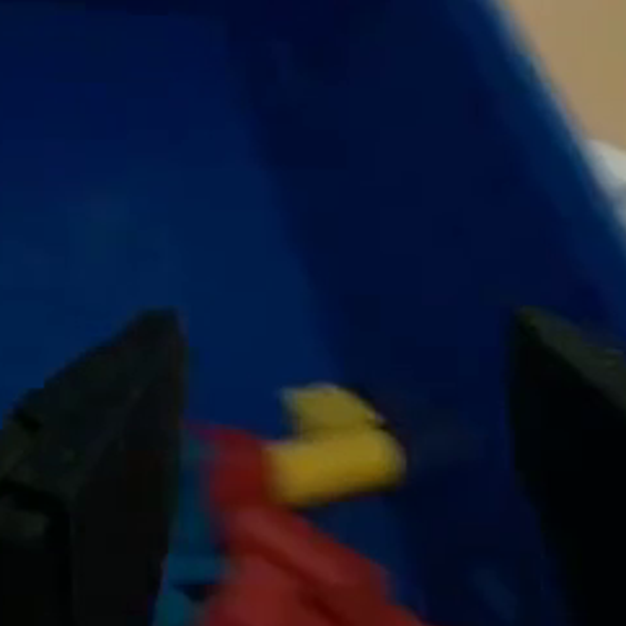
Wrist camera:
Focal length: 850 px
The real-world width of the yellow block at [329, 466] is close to 0.031 m.
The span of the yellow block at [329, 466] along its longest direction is 0.070 m.
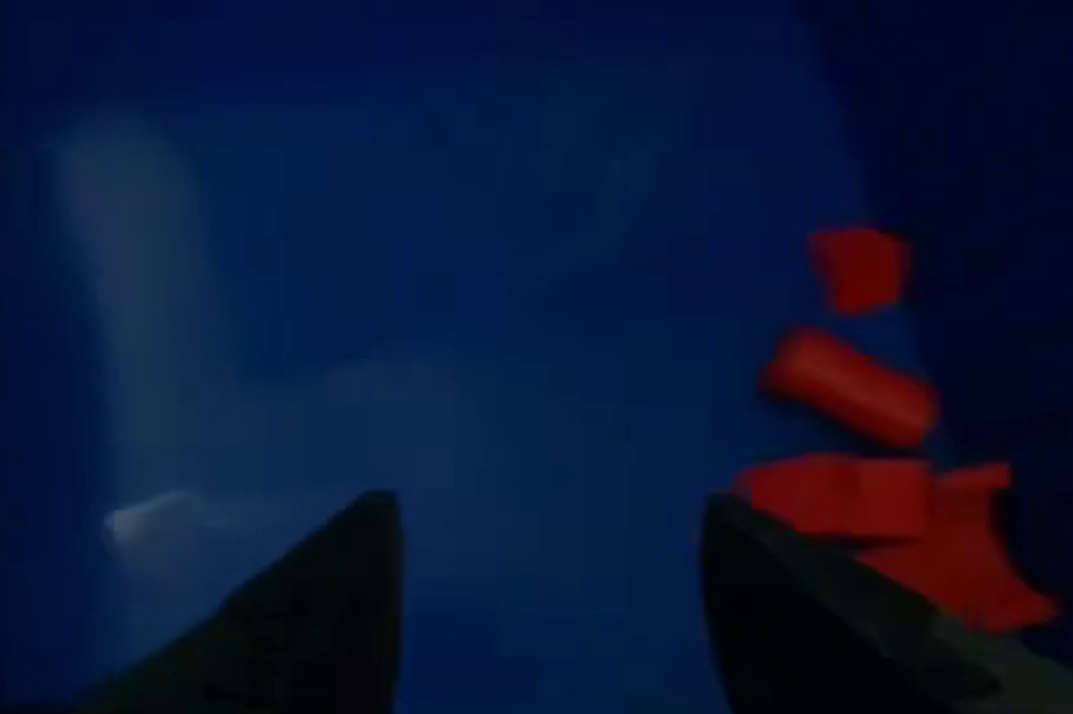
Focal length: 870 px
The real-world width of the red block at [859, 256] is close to 0.037 m.
